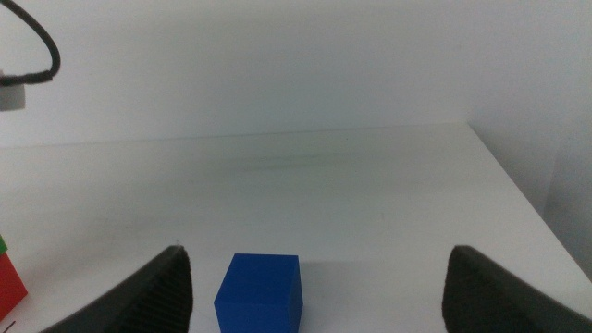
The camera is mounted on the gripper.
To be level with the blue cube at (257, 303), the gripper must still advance 12.6 centimetres.
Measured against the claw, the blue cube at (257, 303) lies left.
